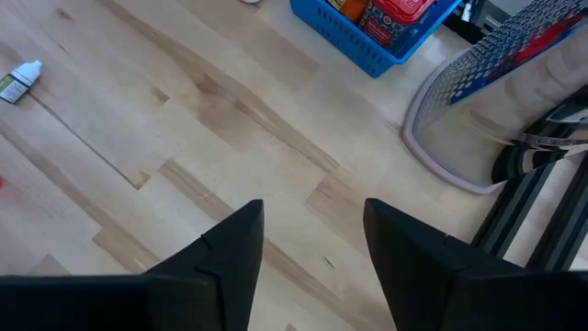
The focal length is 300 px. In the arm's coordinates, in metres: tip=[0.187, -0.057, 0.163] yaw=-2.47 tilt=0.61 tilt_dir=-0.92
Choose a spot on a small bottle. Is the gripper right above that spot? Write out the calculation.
Small bottle: pixel (16, 82)
Spot straight below the gripper: (301, 230)
Error right in the picture ~ -0.270 m
Error up in the picture ~ 0.134 m
Picture right, in the arm's axes = (cos(yaw), sin(yaw)) = (cos(-2.47), sin(-2.47)) = (-0.783, -0.622)
Picture up, in the arm's axes = (-sin(yaw), cos(yaw)) = (0.622, -0.783)
Move = error right * picture right + error up * picture up = -0.270 * (-0.783, -0.622) + 0.134 * (0.622, -0.783) = (0.295, 0.063) m
Goal = tip + move = (0.187, -0.057) + (0.295, 0.063) = (0.482, 0.006) m
Distance to move = sqrt(0.295**2 + 0.063**2) = 0.302 m
Lined up (within 0.02 m)? 0.302 >= 0.02, so no
